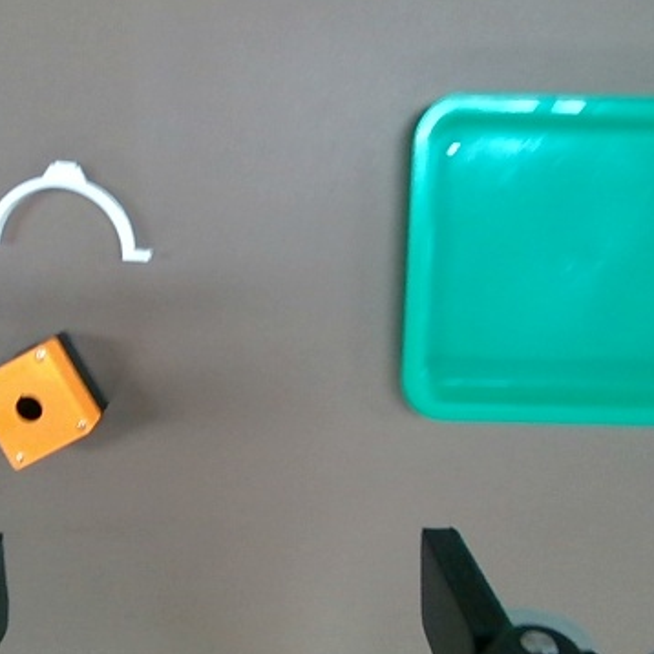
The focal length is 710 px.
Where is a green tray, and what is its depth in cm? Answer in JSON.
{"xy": [614, 263], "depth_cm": 58.7}
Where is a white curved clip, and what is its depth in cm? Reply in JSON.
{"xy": [63, 174], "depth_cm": 57.5}
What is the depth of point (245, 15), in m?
0.57
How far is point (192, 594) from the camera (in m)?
0.64
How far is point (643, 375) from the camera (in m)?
0.60
